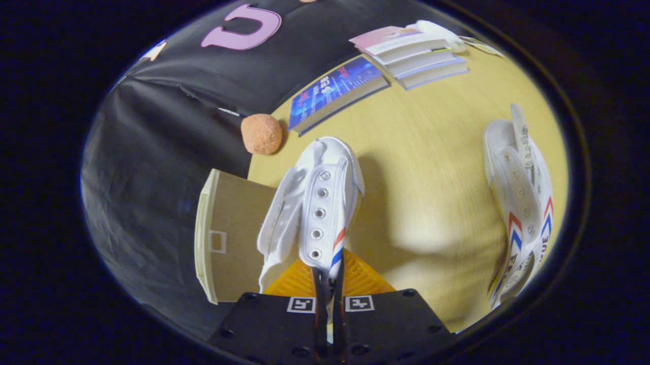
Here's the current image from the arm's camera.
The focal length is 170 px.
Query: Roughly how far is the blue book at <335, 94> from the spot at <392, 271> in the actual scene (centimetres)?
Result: around 38 cm
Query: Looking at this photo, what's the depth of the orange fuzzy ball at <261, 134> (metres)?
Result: around 0.40 m
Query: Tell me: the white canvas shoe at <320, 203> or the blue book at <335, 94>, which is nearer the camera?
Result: the white canvas shoe
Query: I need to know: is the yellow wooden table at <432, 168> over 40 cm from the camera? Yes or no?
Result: no
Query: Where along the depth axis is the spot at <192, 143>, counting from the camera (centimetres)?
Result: around 54 cm
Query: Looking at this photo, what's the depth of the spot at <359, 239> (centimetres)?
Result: around 23 cm
